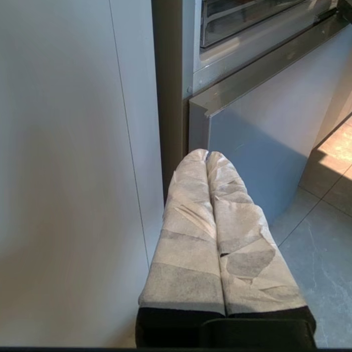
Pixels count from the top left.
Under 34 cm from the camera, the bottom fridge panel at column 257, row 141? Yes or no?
No.
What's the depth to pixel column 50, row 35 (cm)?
Approx. 33.7 cm.
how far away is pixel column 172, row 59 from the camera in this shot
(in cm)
Approx. 49.2 cm.
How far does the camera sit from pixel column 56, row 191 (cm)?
Approx. 44.8 cm.
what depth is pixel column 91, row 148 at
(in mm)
Approx. 458 mm.
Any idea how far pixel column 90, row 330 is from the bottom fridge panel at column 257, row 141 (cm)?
Approx. 57.1 cm.
